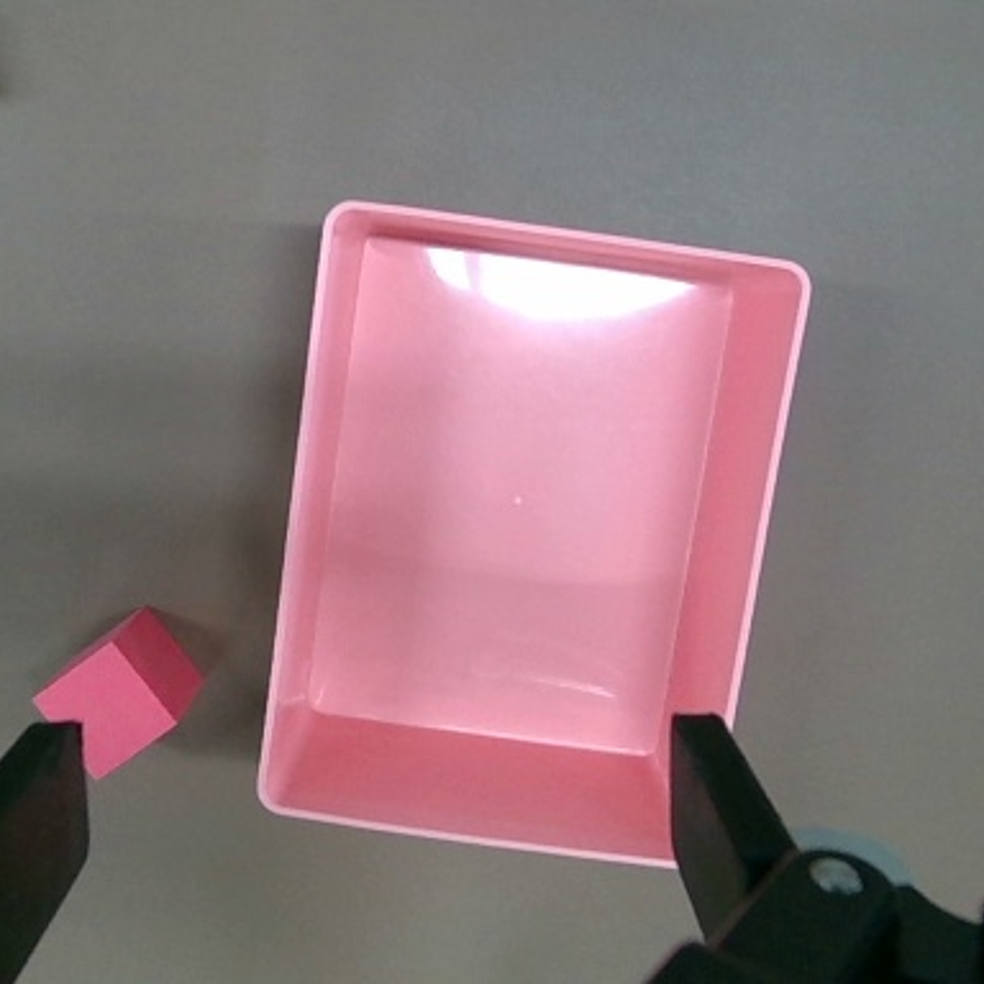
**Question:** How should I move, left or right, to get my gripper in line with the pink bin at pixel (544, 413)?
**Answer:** Right.

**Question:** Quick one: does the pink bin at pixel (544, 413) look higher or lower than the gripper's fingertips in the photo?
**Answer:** Higher.

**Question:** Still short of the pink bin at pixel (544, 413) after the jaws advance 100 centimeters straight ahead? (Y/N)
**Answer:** N.

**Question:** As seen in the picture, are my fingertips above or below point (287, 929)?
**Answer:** Above.

